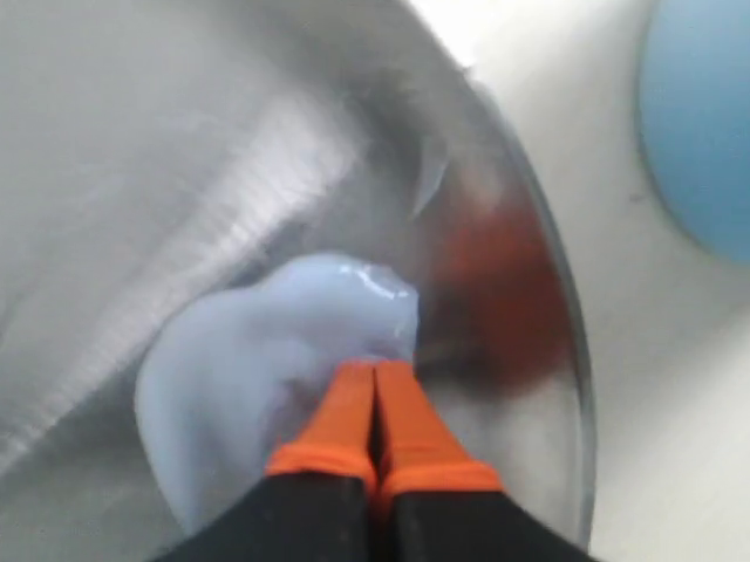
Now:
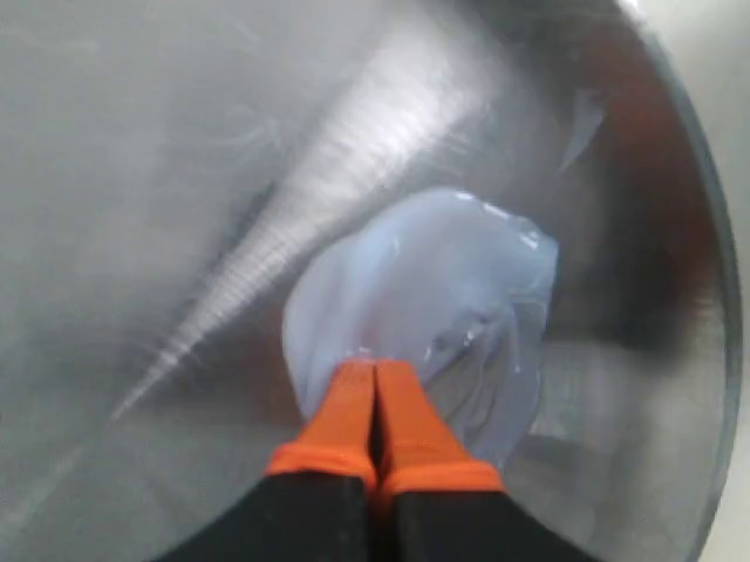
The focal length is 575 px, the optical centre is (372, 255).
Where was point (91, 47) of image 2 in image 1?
out of view
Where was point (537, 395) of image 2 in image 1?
hidden
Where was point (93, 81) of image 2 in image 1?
out of view
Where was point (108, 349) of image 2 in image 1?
out of view
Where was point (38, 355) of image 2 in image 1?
out of view
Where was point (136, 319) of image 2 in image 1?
out of view
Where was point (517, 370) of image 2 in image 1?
hidden
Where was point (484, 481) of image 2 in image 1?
on the gripper
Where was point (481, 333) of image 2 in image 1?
hidden
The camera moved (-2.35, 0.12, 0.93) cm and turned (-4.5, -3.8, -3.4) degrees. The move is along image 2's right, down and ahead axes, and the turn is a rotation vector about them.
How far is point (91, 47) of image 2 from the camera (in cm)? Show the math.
Match in image 1: out of view, so can't triangulate
Estimated depth ≈ 9.5 cm
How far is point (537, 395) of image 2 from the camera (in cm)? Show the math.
Match in image 1: hidden, so can't triangulate
Estimated depth ≈ 13.0 cm
